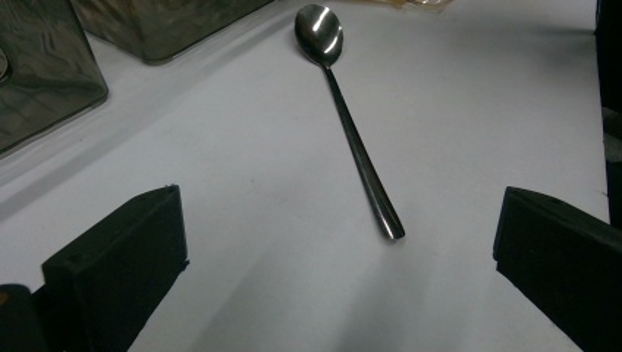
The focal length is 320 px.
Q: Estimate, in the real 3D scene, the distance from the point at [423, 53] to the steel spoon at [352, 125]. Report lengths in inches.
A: Approx. 4.5 in.
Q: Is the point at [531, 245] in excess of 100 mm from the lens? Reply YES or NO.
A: NO.
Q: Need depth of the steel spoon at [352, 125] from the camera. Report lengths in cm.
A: Approx. 18.4 cm.
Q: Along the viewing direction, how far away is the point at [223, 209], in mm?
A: Approx. 142 mm.
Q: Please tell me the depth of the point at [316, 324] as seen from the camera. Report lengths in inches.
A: Approx. 4.6 in.
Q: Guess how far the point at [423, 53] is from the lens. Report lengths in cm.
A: Approx. 25.0 cm.
